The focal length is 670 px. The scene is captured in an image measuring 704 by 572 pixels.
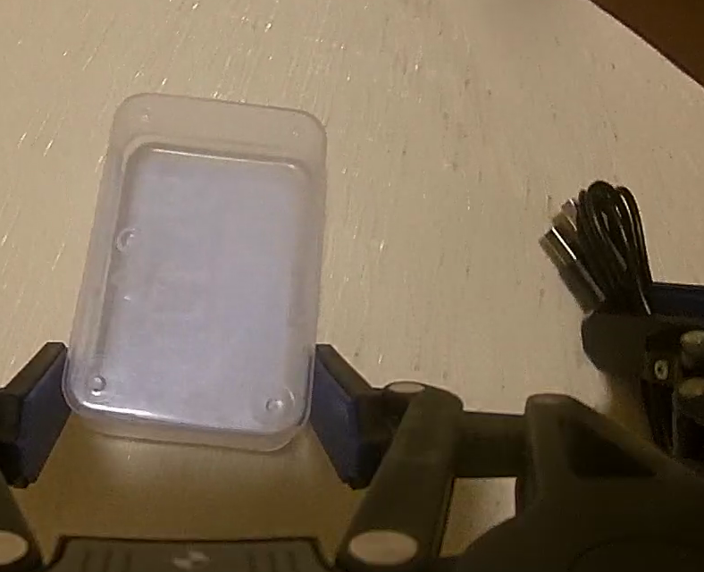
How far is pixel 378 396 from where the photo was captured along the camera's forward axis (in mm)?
117

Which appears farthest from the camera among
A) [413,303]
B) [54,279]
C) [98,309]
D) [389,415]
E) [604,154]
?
[604,154]

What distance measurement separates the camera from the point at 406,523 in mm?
73

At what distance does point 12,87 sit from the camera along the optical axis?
185 mm

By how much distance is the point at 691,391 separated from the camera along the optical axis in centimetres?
13.9

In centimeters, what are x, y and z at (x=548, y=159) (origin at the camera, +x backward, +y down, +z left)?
(-21.9, -4.1, -6.8)

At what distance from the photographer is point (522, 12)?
23.8 centimetres

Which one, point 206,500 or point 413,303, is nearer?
point 206,500

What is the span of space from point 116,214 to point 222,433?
0.060m

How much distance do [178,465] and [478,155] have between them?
5.20 inches

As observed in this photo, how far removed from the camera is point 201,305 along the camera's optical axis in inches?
6.06

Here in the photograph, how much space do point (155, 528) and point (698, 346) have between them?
145 millimetres

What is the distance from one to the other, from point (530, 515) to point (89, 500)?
0.412ft

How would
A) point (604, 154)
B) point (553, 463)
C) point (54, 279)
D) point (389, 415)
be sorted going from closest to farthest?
point (553, 463), point (389, 415), point (54, 279), point (604, 154)

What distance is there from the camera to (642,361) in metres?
0.176

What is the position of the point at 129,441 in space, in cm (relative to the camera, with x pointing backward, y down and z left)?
(-16.3, 4.1, 5.6)

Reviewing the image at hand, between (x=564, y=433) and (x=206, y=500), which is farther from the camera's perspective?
(x=206, y=500)

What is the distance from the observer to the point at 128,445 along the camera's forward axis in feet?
0.539

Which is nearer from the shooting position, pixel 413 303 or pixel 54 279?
pixel 54 279

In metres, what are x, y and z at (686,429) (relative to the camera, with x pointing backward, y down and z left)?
(-0.145, 0.036, -0.083)

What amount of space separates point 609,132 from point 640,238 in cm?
5.6

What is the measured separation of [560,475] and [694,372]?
0.091m

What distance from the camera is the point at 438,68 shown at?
22.0 cm
